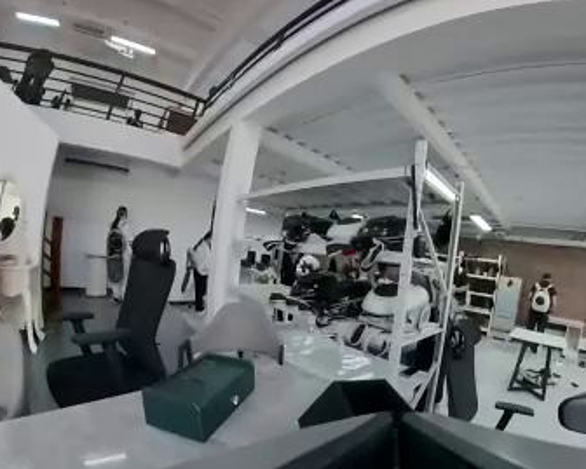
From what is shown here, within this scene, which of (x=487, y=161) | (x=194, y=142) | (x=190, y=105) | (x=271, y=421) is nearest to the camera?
(x=271, y=421)

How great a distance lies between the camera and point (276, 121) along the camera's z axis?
3.27 m

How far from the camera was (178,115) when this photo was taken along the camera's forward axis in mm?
4778

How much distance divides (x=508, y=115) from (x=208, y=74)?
6.15 metres

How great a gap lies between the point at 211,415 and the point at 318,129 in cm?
325.7

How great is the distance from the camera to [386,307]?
4.052 feet

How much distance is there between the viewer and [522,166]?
246.9 cm

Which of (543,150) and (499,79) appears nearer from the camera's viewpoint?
(499,79)

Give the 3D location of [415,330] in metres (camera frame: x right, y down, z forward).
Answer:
(0.646, 0.519, 1.253)

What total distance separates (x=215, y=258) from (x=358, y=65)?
209.2 cm

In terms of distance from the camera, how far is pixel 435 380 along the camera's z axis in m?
1.37

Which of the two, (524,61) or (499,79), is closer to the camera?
(524,61)

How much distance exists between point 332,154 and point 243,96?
5.078 feet

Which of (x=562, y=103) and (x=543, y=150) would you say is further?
(x=543, y=150)

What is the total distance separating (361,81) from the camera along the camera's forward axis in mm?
1785

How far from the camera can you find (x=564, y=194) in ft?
8.43

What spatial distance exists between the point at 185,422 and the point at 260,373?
0.34 metres

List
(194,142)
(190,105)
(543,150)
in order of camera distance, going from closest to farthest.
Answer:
(543,150) → (194,142) → (190,105)

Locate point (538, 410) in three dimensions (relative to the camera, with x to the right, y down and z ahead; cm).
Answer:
(244.2, 183.6, 152.8)

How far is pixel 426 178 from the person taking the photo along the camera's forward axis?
1.24 meters

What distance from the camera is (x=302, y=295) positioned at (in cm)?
182.6

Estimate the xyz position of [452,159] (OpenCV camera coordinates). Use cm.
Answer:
(170.5, -92.8, 259.8)

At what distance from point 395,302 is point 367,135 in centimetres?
244.1
